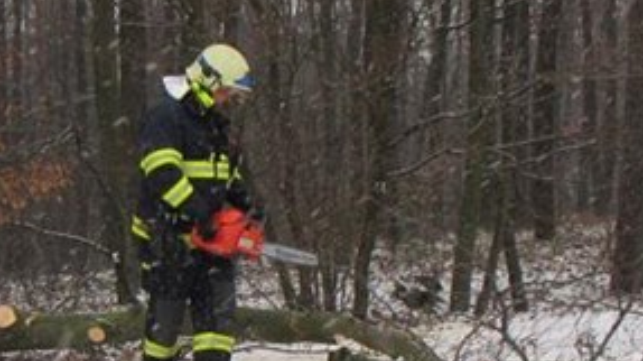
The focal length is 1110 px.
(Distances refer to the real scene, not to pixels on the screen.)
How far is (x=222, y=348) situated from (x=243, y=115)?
3757mm

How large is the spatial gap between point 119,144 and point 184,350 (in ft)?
15.9

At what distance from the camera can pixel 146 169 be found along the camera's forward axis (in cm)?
620

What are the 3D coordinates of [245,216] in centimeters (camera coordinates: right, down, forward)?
(-44, 21, 639)

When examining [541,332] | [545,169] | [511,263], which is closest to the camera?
[541,332]

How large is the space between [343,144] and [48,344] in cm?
356

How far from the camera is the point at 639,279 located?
842 cm

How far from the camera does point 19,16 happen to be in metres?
26.5

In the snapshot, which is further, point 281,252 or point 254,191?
point 254,191

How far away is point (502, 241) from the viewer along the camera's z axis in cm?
1226

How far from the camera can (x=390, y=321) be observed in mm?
8515

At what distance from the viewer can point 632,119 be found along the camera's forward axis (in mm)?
11923

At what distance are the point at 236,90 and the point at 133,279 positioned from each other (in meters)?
7.19

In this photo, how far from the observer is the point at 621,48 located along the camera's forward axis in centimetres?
1128

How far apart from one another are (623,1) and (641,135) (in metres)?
2.40

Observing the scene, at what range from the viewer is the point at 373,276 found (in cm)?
1180

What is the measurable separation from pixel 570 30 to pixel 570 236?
12.1ft

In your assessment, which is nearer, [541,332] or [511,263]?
[541,332]

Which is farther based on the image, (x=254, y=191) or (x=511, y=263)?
(x=511, y=263)

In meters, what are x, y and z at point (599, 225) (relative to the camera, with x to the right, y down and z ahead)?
(4.87, 0.79, 19.54)

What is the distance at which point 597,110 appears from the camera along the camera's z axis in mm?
19484

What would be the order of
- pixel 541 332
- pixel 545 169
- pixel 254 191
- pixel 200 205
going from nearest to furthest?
pixel 200 205 < pixel 541 332 < pixel 254 191 < pixel 545 169

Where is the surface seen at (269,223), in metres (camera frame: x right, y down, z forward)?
(-0.48, 0.40, 10.31)
